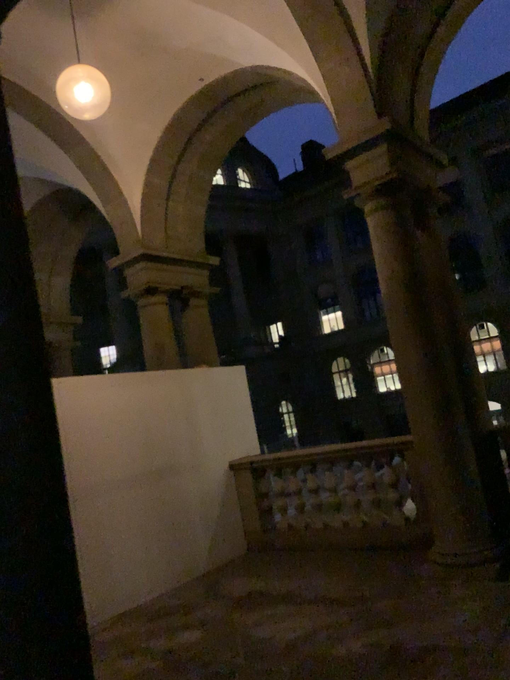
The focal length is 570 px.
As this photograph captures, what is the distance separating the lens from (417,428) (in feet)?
14.5

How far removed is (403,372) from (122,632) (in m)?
2.92

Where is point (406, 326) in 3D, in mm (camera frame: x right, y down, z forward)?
(1206, -47, 4492)

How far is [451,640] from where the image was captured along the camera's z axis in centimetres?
319

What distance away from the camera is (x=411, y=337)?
4.47 m

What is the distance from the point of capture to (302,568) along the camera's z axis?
499cm

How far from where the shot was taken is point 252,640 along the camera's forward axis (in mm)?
3699

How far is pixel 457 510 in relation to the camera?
4.26 metres

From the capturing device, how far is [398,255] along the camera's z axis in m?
4.59

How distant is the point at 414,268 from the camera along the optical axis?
4.59m

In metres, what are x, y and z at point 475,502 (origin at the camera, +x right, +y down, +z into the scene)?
(1.65, 1.26, 4.23)

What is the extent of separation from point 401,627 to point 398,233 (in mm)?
2849

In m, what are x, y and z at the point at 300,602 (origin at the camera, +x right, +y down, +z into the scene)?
(0.34, 1.99, 4.20)

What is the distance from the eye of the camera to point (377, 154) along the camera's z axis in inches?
182
